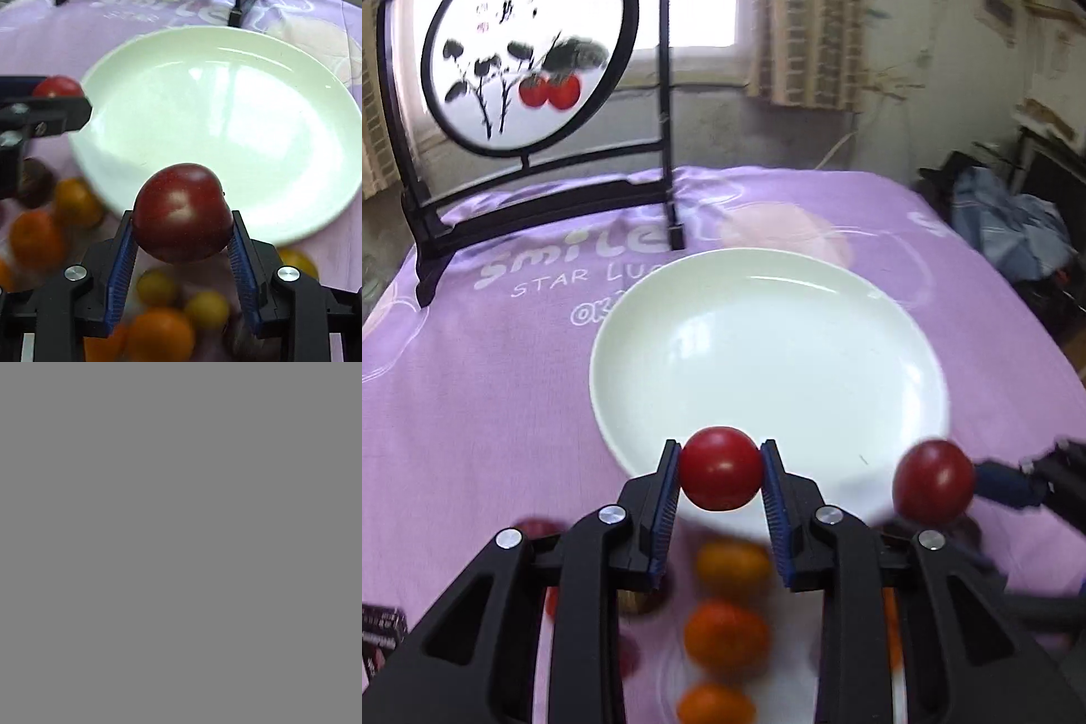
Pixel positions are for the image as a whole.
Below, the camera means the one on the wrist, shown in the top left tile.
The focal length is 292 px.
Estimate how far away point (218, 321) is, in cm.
14.1
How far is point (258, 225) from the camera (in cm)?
18.8
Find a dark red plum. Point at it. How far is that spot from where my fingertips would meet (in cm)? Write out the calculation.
Where the fingertips would meet: pixel (185, 225), depth ~ 12.9 cm
Dark red plum: pixel (181, 213), depth ~ 10.1 cm
Forward = object depth - fingertip depth = 10.1 - 12.9 = -2.8 cm
Right of the fingertips ~ -0.2 cm
Down from the fingertips ~ -1.2 cm
Straight-line distance = sqrt(forward**2 + right**2 + down**2) = sqrt((-2.8)**2 + (-0.2)**2 + (-1.2)**2) = 3.1 cm
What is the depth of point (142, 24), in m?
0.380
